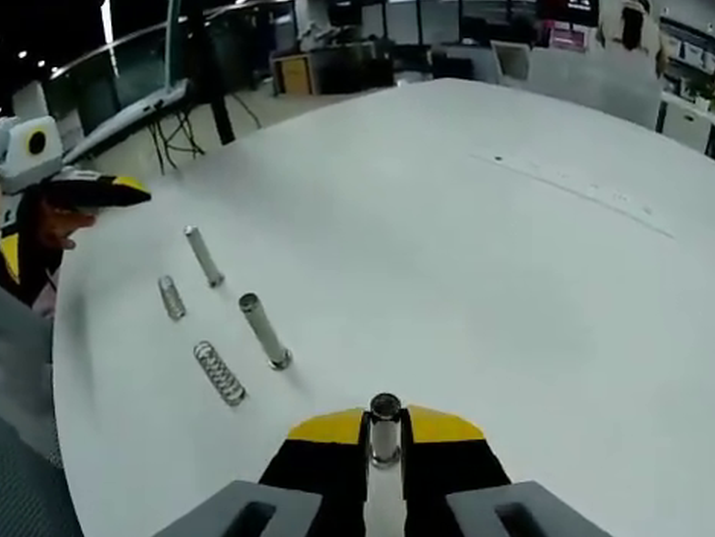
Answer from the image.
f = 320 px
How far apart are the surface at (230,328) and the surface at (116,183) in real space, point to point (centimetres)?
19.5
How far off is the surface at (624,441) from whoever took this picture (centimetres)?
11.7
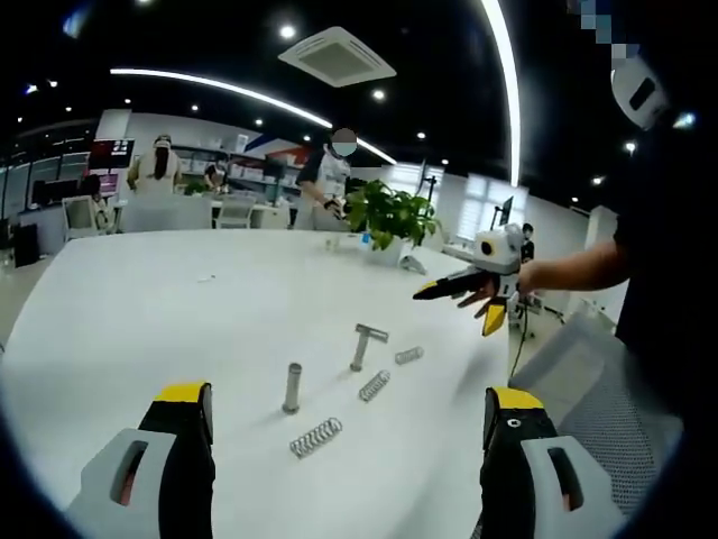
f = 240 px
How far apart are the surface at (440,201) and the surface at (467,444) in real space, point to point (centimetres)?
537.9
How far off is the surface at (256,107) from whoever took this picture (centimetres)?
371.1
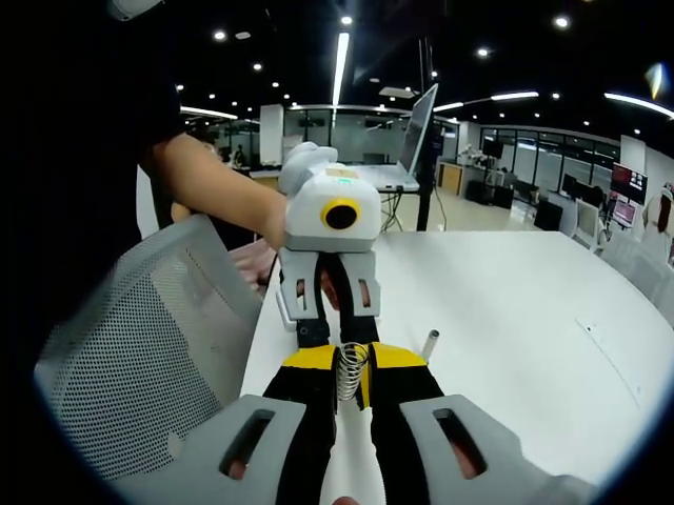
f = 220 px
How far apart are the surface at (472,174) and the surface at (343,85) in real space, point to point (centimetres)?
378.8
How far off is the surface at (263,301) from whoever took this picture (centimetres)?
35.1
